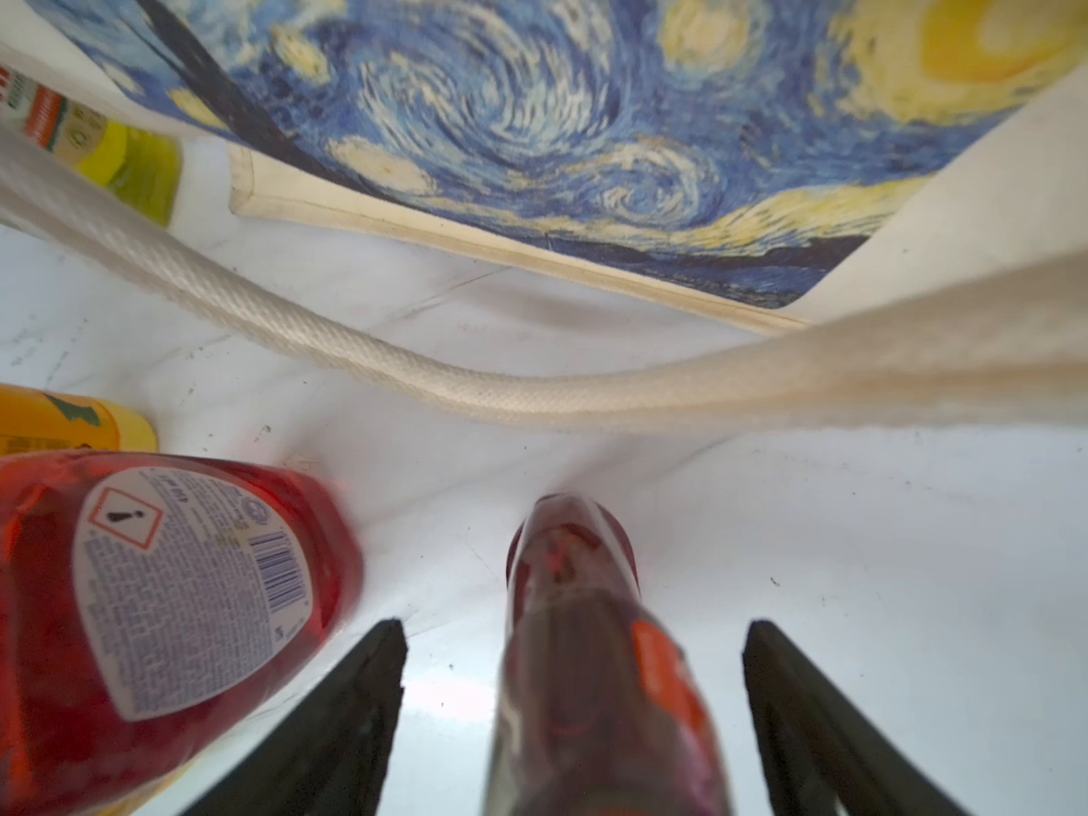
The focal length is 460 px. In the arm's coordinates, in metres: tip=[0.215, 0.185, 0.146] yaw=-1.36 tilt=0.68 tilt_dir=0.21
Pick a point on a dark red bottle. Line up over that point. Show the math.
Dark red bottle: at (145, 585)
Going straight down, the gripper lands at: (575, 562)
Error right in the image ~ -0.118 m
Error up in the image ~ 0.007 m (measured parallel to the ground, though from here the point appears below the landing spot)
Image right, in the arm's axes = (cos(yaw), sin(yaw)) = (cos(-1.36), sin(-1.36)) = (0.209, -0.978)
Image up, in the arm's axes = (-sin(yaw), cos(yaw)) = (0.978, 0.209)
Move = error right * image right + error up * image up = -0.118 * (0.209, -0.978) + 0.007 * (0.978, 0.209) = (-0.018, 0.117) m
Goal = tip + move = (0.215, 0.185) + (-0.018, 0.117) = (0.197, 0.302) m
Length of the move = sqrt((-0.018)**2 + 0.117**2) = 0.118 m
Already lined up (within 0.02 m)? 0.118 >= 0.02, so no
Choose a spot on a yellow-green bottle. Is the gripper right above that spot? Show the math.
Yellow-green bottle: at (122, 157)
Going straight down, the gripper lands at: (575, 562)
Error right in the image ~ -0.236 m
Error up in the image ~ 0.188 m
Image right, in the arm's axes = (cos(yaw), sin(yaw)) = (cos(-1.36), sin(-1.36)) = (0.209, -0.978)
Image up, in the arm's axes = (-sin(yaw), cos(yaw)) = (0.978, 0.209)
Move = error right * image right + error up * image up = -0.236 * (0.209, -0.978) + 0.188 * (0.978, 0.209) = (0.135, 0.270) m
Goal = tip + move = (0.215, 0.185) + (0.135, 0.270) = (0.350, 0.455) m
Length of the move = sqrt(0.135**2 + 0.270**2) = 0.302 m
Lined up (within 0.02 m)? 0.302 >= 0.02, so no
